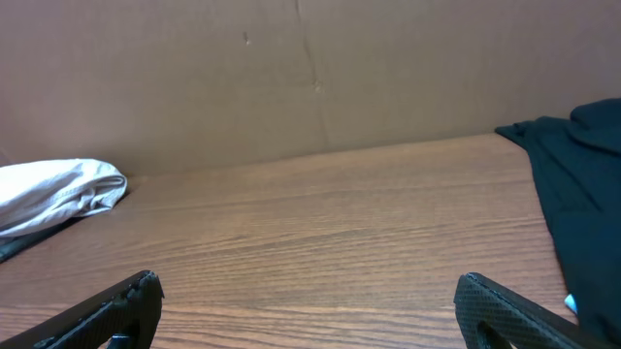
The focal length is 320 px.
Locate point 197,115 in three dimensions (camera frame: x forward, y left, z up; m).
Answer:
(0.646, 0.227, 0.118)

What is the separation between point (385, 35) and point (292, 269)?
403 millimetres

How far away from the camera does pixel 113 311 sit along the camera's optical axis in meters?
0.072

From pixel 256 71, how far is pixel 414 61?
28.1cm

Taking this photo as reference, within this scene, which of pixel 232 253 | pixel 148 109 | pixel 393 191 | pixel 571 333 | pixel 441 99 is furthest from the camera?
pixel 148 109

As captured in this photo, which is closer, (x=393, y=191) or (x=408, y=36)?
(x=393, y=191)

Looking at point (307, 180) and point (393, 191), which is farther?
point (307, 180)

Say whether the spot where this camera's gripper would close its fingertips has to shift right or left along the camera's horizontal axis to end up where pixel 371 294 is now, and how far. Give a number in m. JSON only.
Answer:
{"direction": "right", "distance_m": 0.063}

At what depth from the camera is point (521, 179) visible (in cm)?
42.7

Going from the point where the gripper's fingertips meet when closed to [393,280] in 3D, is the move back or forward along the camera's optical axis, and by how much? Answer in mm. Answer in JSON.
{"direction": "forward", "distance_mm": 227}

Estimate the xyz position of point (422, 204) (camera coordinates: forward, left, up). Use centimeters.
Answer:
(42.5, -15.5, -4.2)

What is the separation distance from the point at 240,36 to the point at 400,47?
0.278 meters

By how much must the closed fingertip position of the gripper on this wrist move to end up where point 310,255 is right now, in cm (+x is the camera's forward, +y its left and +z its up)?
(28.8, -0.4, -6.5)

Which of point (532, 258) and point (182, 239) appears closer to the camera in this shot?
point (532, 258)

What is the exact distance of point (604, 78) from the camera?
0.511 metres

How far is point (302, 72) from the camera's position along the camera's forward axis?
572mm

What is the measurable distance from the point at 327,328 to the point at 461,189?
27.3 centimetres

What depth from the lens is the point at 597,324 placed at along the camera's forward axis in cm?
23.4

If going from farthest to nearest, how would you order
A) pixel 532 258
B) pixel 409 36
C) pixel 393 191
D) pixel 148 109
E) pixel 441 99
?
pixel 148 109, pixel 441 99, pixel 409 36, pixel 393 191, pixel 532 258

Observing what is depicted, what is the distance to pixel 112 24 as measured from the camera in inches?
22.49

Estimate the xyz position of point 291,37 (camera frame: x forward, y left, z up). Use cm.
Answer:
(54.2, 2.8, 23.5)

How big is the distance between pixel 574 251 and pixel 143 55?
0.705 meters

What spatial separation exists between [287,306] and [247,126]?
1.348 feet

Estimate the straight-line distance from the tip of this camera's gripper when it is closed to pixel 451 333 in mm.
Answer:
226

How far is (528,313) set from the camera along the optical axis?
0.217ft

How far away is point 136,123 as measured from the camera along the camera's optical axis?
0.678 m

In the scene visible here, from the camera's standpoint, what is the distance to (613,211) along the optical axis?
1.055ft
